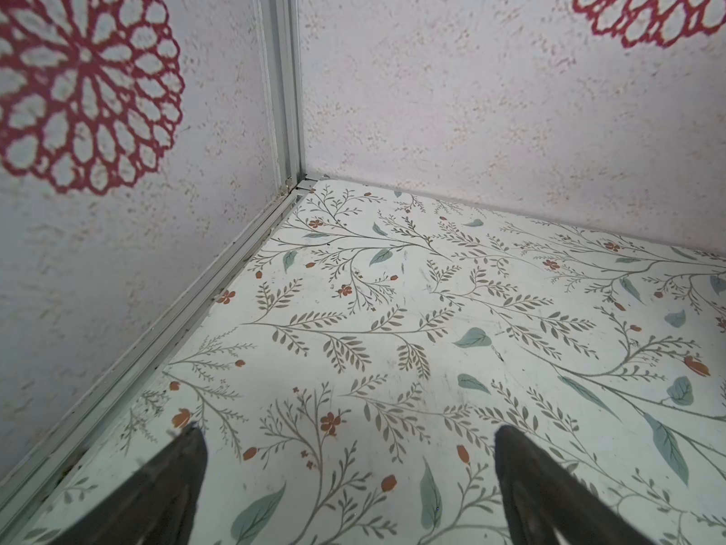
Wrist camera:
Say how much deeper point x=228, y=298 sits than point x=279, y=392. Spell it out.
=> Six centimetres
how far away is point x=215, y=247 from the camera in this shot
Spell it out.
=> Thirty-six centimetres
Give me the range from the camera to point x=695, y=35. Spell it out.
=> Thirty centimetres
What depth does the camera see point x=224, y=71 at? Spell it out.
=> Thirty-two centimetres
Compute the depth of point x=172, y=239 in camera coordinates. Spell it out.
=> Thirty centimetres
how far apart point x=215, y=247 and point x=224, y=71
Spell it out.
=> Eighteen centimetres
